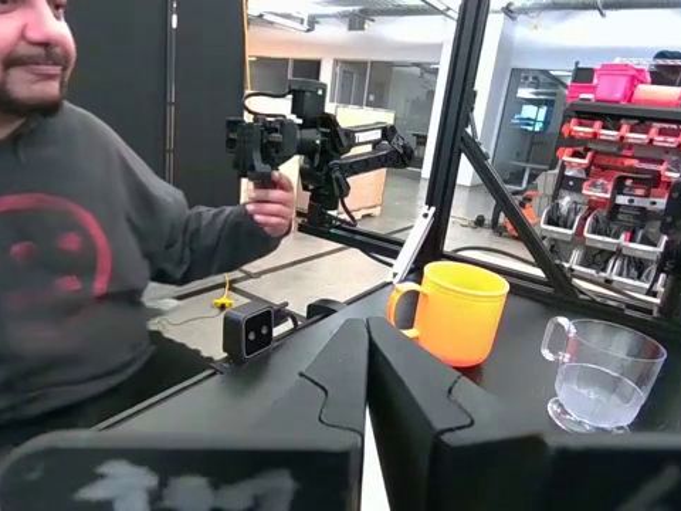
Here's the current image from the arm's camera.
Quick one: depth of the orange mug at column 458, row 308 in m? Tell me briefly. Approximately 0.45 m.
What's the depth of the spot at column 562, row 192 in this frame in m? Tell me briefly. That's 2.48 m.
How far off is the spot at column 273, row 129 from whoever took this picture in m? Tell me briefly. It's roughly 0.61 m from the lens.
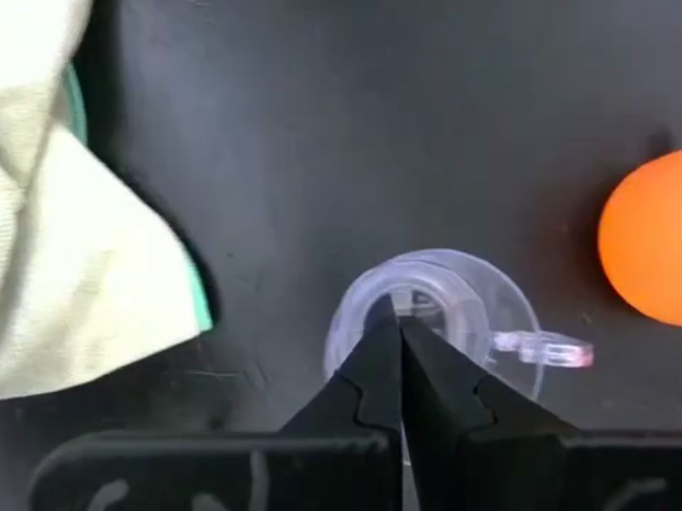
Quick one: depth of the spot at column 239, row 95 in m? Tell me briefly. Approximately 0.24 m.
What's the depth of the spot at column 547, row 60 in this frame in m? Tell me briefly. That's 0.24 m.
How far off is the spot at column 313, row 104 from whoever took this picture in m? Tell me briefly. It's roughly 0.24 m from the lens.
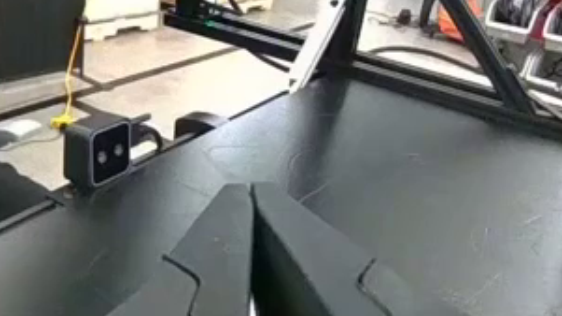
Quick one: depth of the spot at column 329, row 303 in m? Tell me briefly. Approximately 0.07 m.
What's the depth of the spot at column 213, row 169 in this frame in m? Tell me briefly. That's 0.51 m.
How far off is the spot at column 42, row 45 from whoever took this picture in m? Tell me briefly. It's roughly 2.52 m from the lens.
